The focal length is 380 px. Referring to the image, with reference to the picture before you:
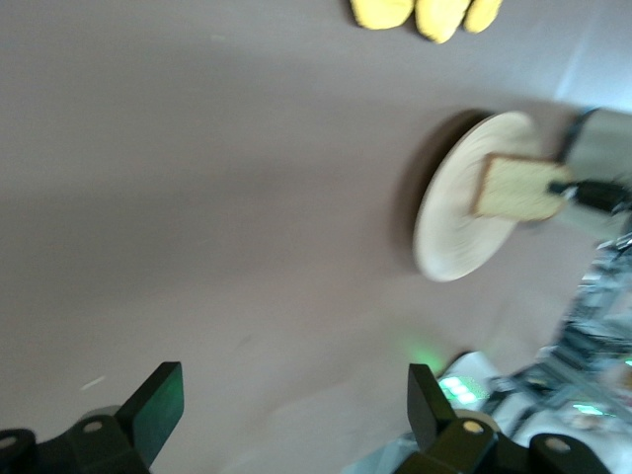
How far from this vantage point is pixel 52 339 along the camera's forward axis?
1.237ft

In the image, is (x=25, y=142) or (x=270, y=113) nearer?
(x=25, y=142)

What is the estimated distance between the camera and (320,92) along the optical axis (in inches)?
16.69

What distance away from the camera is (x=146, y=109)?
0.333m

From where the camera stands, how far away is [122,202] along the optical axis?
0.357m

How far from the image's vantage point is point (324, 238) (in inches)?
20.89

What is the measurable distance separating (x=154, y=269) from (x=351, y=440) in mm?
678

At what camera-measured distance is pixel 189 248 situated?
419 mm

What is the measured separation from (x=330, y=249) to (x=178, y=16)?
332 mm

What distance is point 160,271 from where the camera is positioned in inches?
16.21

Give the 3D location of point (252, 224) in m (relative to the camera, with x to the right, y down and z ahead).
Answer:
(-0.079, -0.020, 0.452)

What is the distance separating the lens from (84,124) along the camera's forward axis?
0.312 metres

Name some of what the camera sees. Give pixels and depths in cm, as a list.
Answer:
- plate (454, 226): 68.1 cm

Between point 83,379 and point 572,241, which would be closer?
point 83,379

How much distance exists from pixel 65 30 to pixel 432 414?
34.4 centimetres

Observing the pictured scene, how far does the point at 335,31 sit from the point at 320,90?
0.061 metres

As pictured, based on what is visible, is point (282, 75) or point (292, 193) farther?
point (292, 193)

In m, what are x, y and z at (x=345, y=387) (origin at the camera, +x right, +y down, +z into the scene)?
(0.051, 0.286, 0.747)
